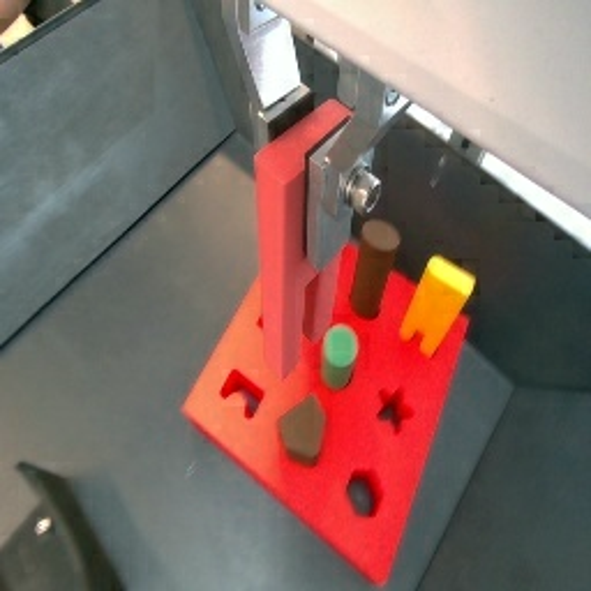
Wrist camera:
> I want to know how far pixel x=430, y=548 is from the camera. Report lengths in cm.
37
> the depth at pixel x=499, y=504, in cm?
35
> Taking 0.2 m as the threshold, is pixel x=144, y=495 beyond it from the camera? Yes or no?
yes
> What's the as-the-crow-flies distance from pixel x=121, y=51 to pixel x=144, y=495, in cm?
44
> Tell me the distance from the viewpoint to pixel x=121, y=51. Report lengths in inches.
20
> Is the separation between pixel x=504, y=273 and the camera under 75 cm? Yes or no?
yes
